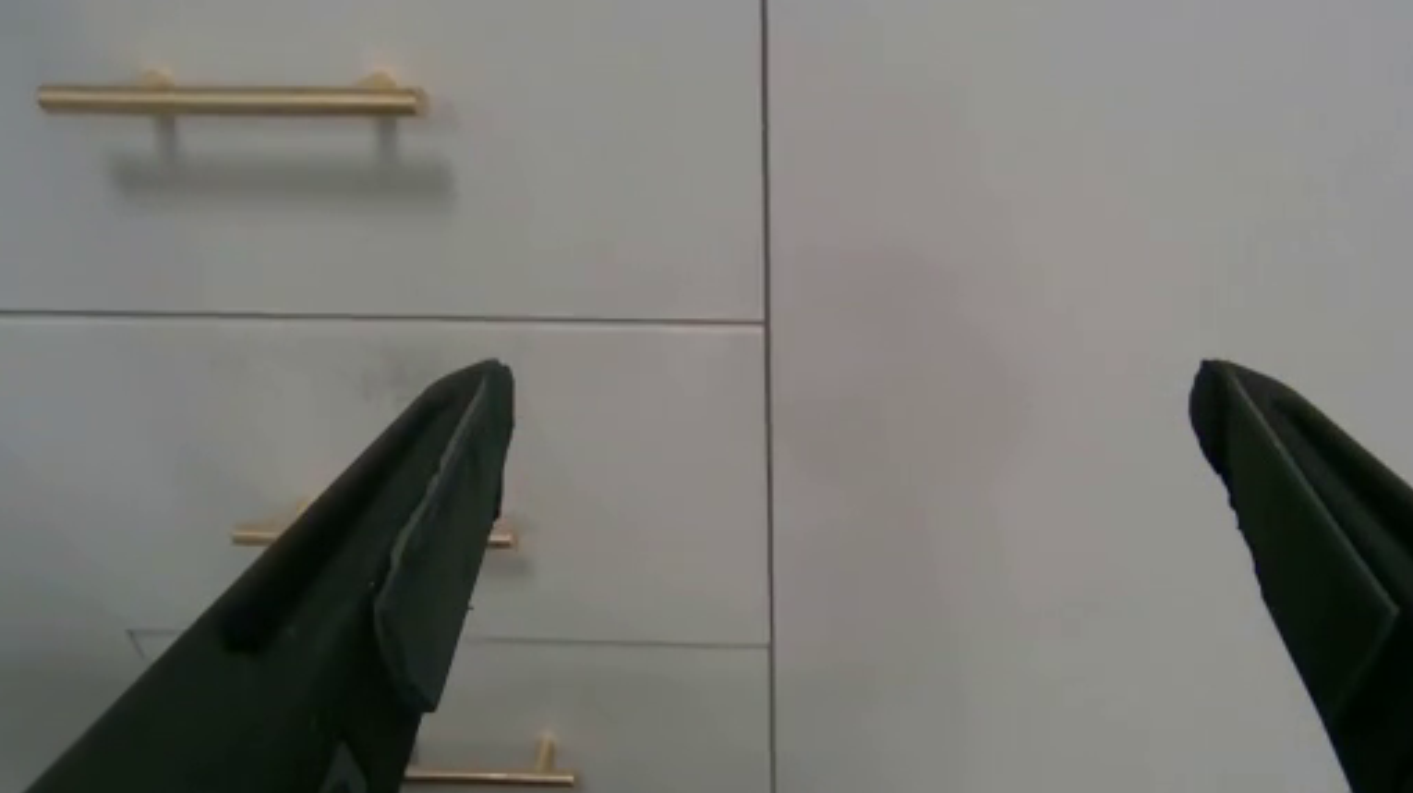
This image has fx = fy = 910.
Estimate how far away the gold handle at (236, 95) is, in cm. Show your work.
Actual size ≈ 14.5 cm
Endpoints: (37, 95), (425, 95)
Size in pixels = 425 − 37 = 388 px
Depth = focal length × actual size ÷ size in pixels = 910 × 14.5 ÷ 388 = 34.0 cm
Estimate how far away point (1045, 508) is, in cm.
48.3
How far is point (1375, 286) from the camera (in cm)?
40.5
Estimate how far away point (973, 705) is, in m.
0.584
